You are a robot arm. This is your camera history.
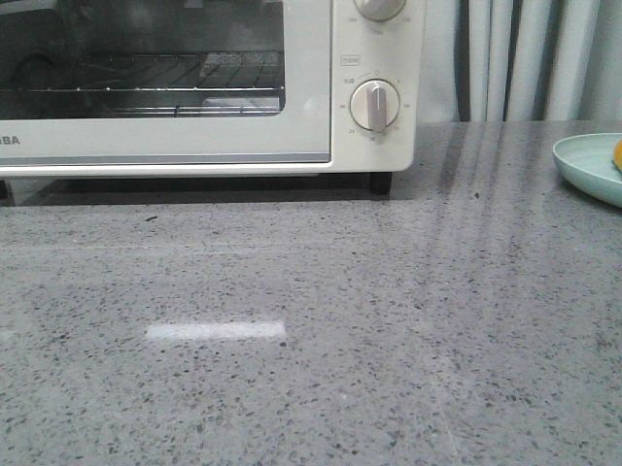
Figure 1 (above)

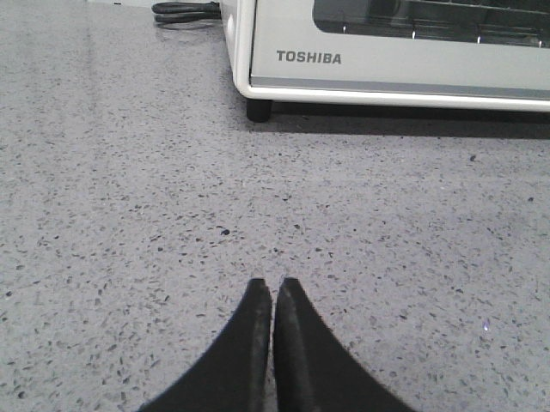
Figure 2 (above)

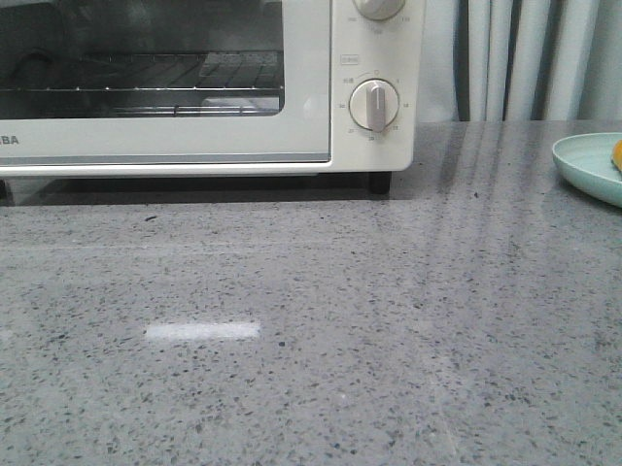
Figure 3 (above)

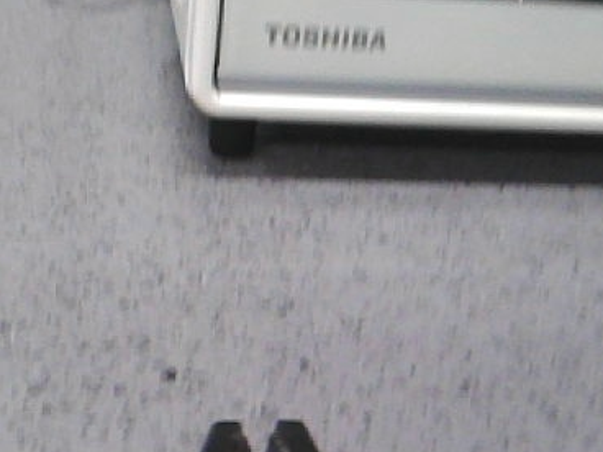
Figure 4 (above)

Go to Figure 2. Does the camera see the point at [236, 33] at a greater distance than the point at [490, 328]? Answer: yes
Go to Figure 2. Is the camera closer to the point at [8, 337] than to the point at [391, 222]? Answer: yes
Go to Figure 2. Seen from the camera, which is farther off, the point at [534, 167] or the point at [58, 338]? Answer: point at [534, 167]
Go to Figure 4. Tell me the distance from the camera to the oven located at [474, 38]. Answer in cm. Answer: 28
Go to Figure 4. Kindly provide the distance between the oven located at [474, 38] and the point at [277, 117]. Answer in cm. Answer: 7
